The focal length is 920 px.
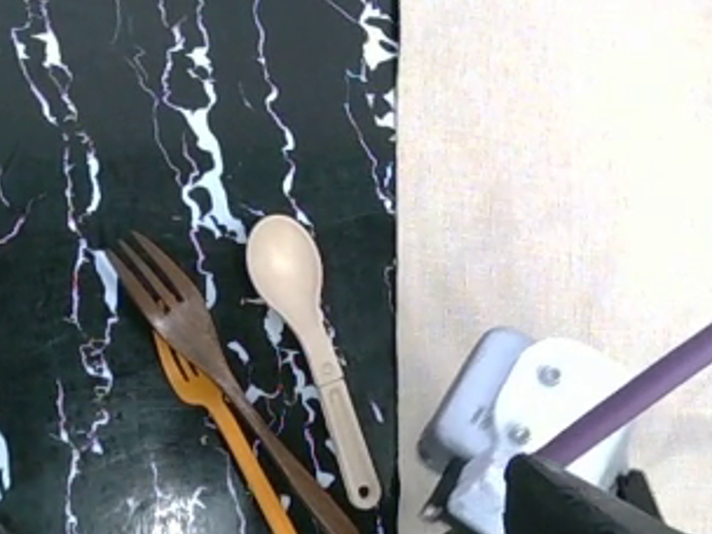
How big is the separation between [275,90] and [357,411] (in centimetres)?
15.1

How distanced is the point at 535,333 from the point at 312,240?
0.123 metres

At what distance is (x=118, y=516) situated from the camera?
1.170 feet

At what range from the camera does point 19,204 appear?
36.8 cm

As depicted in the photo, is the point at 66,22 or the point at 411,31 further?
the point at 411,31

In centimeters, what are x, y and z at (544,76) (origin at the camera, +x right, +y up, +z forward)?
(9.4, 9.5, 48.5)

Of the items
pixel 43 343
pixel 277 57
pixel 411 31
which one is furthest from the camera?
pixel 411 31

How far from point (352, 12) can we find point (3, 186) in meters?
0.186

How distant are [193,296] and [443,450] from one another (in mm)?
157

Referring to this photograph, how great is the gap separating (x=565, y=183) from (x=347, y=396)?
16.6 centimetres

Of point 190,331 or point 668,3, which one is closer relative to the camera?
point 190,331

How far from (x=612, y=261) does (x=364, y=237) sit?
135 millimetres

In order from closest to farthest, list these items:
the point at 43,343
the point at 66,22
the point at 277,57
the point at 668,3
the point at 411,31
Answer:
the point at 43,343 < the point at 66,22 < the point at 277,57 < the point at 411,31 < the point at 668,3

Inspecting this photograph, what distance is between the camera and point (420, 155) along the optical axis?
447 mm

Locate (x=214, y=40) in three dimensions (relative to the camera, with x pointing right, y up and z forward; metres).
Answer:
(-0.064, 0.101, 0.418)

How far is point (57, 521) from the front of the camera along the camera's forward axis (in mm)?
346

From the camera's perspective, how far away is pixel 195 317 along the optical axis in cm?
36.6

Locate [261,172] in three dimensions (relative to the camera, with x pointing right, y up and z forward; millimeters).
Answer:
(-43, 42, 413)

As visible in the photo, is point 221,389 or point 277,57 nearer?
point 221,389

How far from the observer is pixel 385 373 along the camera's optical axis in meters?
0.417

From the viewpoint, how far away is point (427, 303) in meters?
0.432

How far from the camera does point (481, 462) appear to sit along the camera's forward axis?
0.239 m

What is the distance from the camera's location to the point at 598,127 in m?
0.492
